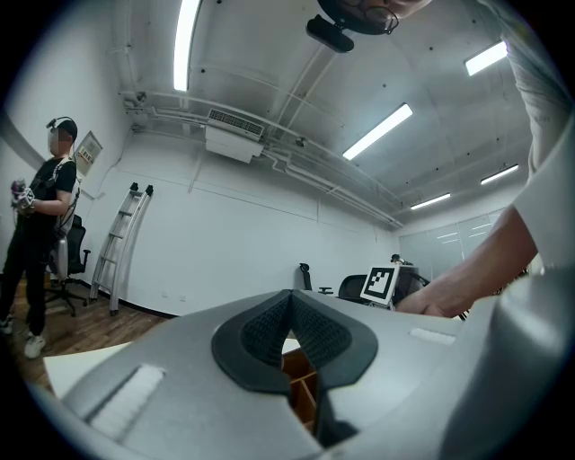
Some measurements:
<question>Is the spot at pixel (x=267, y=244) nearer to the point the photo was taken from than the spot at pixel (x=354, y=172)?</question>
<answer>yes</answer>
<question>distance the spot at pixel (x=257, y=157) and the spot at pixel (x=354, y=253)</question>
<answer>approx. 3.23 m</answer>
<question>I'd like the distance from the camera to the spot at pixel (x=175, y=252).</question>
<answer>approx. 1.76 m</answer>
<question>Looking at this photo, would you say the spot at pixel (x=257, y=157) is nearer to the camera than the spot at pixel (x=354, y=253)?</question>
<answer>yes</answer>
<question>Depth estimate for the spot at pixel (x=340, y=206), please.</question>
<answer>approx. 3.54 m</answer>
